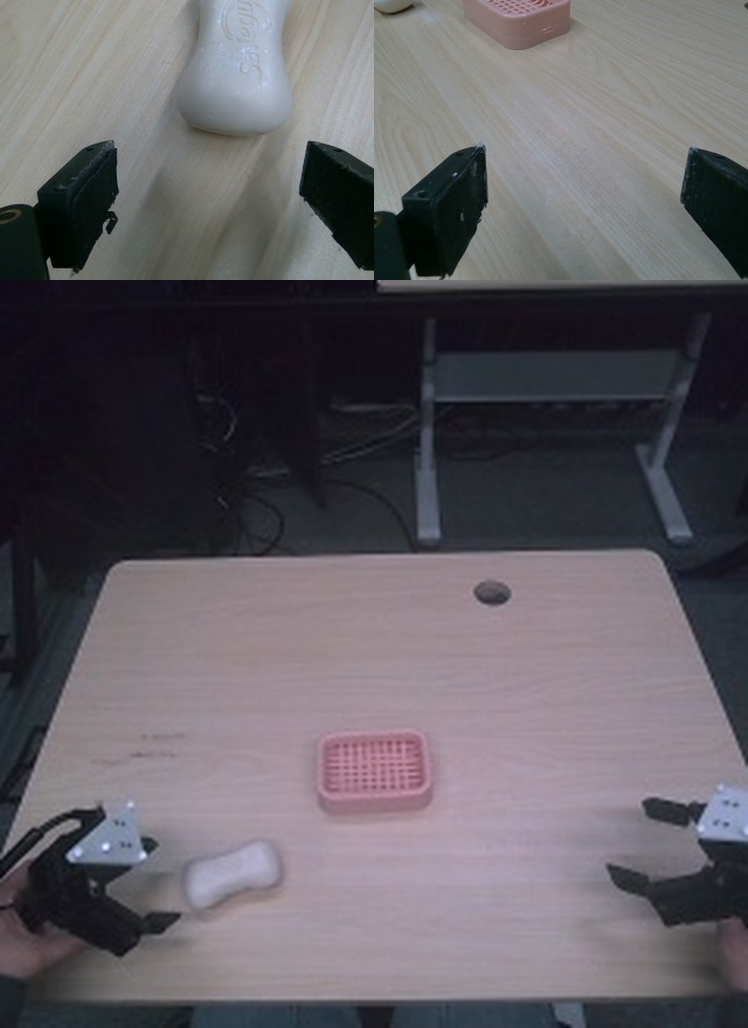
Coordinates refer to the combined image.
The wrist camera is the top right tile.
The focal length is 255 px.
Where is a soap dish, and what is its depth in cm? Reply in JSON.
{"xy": [518, 20], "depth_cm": 24.0}
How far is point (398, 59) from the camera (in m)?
0.246
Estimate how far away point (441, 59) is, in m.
0.245
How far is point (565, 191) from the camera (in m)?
0.153
